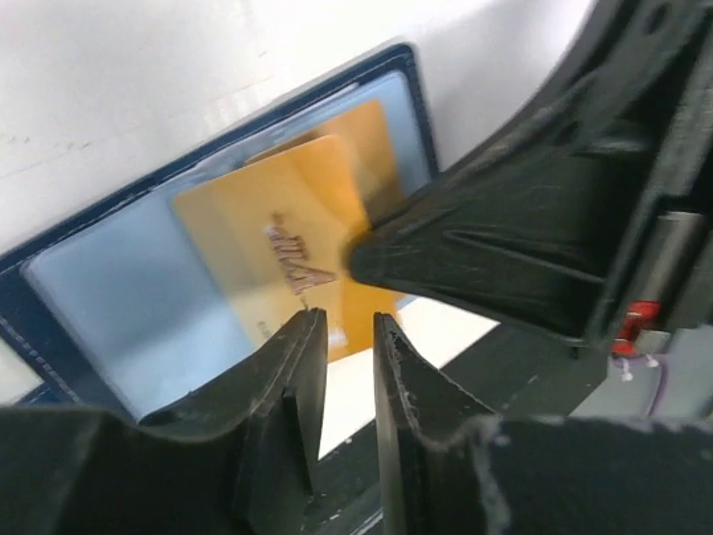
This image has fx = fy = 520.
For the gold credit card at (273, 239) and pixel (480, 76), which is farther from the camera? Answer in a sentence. Of the gold credit card at (273, 239) and pixel (480, 76), the more distant from the viewpoint is pixel (480, 76).
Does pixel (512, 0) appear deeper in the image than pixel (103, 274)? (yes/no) Yes
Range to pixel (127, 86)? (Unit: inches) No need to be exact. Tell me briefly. The photo places pixel (127, 86) at a depth of 6 in.
